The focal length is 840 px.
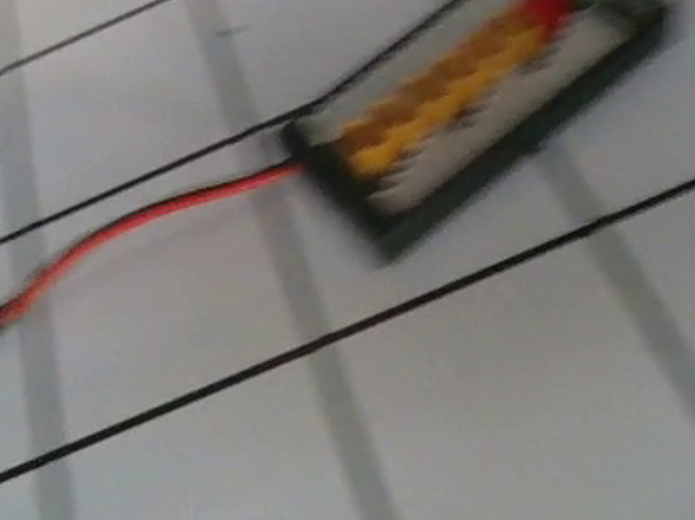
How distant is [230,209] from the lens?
32.1cm

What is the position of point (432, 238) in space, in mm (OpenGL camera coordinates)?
(29, 8, -293)

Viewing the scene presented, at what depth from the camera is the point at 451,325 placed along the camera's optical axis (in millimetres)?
276

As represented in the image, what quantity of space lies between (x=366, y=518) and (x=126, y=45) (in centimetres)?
24.2

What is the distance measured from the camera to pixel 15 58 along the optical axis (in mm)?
396

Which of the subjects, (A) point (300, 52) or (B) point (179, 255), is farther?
(A) point (300, 52)

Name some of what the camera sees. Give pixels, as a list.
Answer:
- cable [113, 232]

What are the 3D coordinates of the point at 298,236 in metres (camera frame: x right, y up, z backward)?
(-0.018, 0.009, -0.307)

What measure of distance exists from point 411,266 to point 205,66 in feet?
0.459

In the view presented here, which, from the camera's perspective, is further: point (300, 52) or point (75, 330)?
point (300, 52)

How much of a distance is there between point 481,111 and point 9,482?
0.206 metres

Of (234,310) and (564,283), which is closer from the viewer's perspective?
(564,283)

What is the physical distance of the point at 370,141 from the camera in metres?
0.297

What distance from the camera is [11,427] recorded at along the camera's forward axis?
29.8 cm

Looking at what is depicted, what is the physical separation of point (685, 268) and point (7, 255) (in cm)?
25.4

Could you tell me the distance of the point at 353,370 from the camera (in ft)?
0.909

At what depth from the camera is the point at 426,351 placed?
27.4 cm

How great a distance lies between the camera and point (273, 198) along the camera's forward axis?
1.044ft
